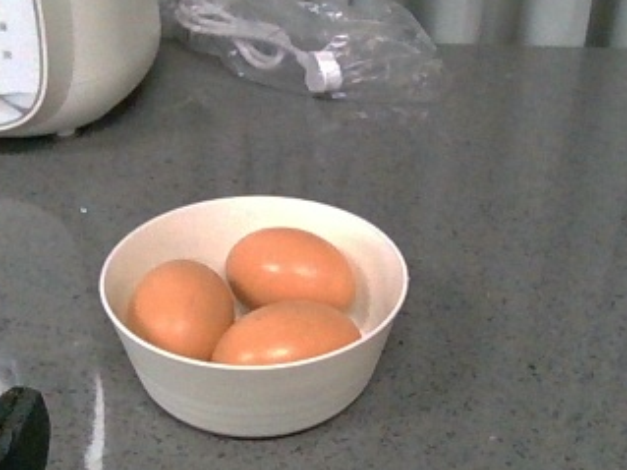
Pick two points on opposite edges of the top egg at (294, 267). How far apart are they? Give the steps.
Actual size ~ 5.2 cm
Edges: (227, 266), (350, 269)
Size in the image = sqrt((350 - 227)**2 + (269 - 266)**2) = 123 px
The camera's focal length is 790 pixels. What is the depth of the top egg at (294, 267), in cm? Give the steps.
Distance = focal length * actual size / size in the image = 790 * 5.2 / 123 = 33.4 cm
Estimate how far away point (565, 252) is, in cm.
40.4
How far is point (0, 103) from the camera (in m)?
0.472
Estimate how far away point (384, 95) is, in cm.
59.2
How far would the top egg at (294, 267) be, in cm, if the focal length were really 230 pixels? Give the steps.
Distance = focal length * actual size / size in the image = 230 * 5.2 / 123 = 9.7 cm
